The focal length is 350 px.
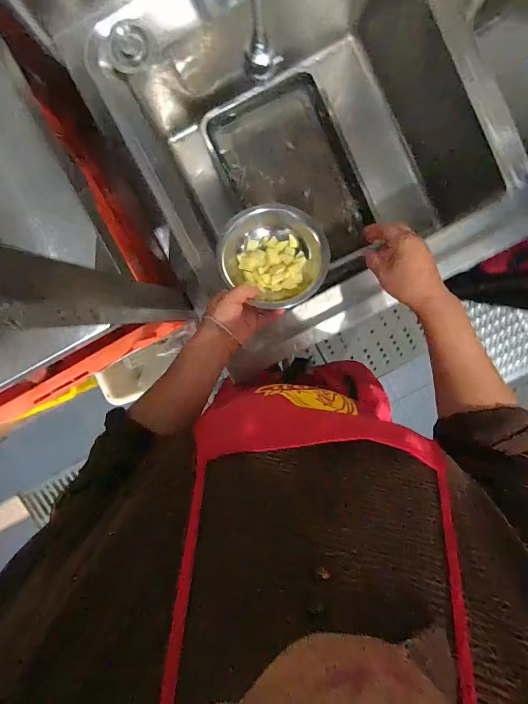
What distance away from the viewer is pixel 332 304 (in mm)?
650

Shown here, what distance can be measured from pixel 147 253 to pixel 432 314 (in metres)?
0.603

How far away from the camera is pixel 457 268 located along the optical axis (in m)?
0.624

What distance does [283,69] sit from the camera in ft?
2.621

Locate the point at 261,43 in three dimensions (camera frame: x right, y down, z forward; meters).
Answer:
(-0.003, -0.427, 0.491)

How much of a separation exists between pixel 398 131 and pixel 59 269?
79.1 cm

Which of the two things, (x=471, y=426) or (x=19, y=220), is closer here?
(x=471, y=426)

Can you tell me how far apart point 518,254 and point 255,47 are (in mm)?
753

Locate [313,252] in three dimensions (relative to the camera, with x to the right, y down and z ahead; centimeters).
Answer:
(7.6, -15.4, 54.9)

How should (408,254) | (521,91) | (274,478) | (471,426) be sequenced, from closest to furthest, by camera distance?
1. (274,478)
2. (471,426)
3. (408,254)
4. (521,91)

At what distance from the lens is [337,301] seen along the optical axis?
2.125 ft

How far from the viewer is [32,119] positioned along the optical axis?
525 mm

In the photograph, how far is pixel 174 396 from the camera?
1.504ft

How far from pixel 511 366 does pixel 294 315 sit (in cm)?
121.1

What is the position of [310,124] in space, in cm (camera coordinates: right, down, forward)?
(10.8, -53.1, 82.8)

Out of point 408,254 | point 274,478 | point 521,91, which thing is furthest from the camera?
point 521,91

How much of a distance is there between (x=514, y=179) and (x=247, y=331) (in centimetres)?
53.1

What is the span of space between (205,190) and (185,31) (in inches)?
11.54

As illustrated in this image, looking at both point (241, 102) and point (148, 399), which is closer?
point (148, 399)

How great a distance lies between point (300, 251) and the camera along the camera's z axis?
58.2 centimetres

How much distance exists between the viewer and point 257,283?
0.567 m

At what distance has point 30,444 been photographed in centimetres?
165.5

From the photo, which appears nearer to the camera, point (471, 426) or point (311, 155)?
point (471, 426)
